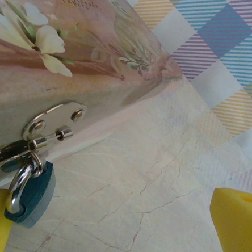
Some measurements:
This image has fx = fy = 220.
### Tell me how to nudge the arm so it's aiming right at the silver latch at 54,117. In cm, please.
1.8 centimetres left, 4.2 centimetres up

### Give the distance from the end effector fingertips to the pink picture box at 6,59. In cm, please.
~6.8 centimetres

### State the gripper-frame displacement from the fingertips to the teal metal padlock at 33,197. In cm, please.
2.9 centimetres left, 1.1 centimetres up, 0.9 centimetres back

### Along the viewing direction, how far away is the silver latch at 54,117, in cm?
~6.8 centimetres

